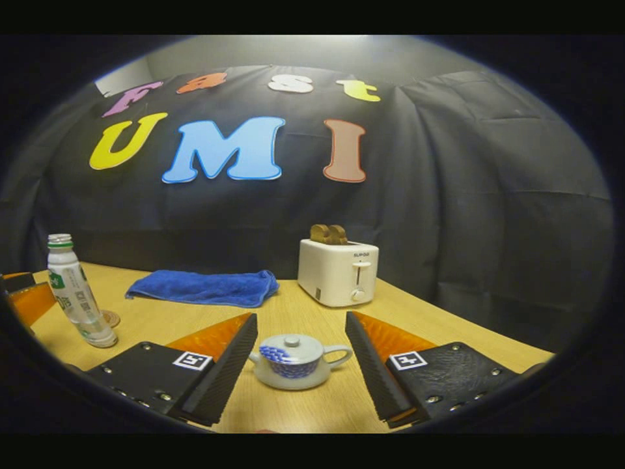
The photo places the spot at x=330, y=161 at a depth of 609 millimetres.
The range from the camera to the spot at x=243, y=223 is 579 millimetres.
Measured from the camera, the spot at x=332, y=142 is 606 millimetres away.
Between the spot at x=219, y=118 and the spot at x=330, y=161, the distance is 469 millimetres.
